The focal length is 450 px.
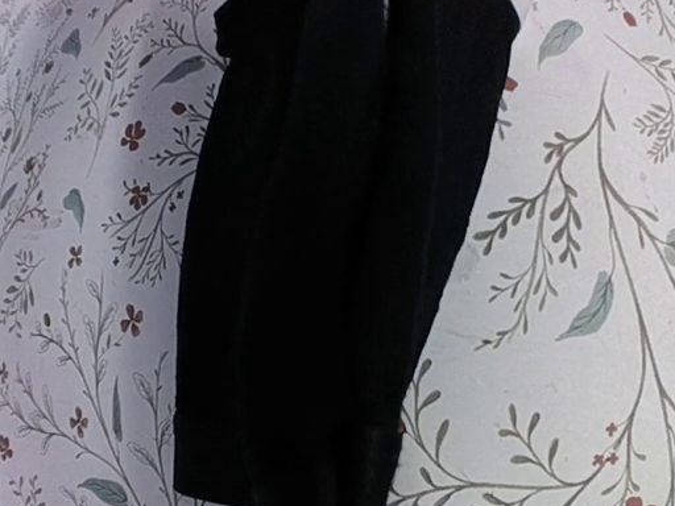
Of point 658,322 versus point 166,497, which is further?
point 166,497

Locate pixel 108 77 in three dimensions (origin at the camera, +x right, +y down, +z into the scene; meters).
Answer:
(-0.133, -0.103, 0.225)

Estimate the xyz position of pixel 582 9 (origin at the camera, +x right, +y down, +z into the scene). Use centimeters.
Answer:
(10.4, -10.4, 15.3)

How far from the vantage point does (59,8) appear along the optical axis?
10.62 inches

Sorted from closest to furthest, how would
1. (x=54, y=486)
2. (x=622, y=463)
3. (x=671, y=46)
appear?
1. (x=622, y=463)
2. (x=671, y=46)
3. (x=54, y=486)

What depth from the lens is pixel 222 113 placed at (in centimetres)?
18.7

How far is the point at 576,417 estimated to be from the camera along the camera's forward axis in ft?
0.416

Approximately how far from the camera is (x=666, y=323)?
0.123 metres

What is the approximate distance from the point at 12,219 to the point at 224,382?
0.614ft

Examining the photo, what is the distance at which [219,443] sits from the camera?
157mm

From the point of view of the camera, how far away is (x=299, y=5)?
0.597 feet

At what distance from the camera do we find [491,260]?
0.146m

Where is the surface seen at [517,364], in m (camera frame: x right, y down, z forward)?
(0.059, 0.036, 0.137)

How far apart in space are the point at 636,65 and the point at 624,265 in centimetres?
8.3

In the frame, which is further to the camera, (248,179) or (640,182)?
(248,179)

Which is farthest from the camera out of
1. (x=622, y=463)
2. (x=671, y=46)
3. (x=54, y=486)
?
(x=54, y=486)

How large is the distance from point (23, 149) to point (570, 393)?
0.324m

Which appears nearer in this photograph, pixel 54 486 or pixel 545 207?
pixel 545 207

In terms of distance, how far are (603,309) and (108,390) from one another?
8.05 inches

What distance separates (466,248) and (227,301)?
8.9cm

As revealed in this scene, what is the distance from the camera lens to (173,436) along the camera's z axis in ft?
0.548

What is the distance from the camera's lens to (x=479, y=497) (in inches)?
5.13

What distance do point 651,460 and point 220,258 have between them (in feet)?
0.574
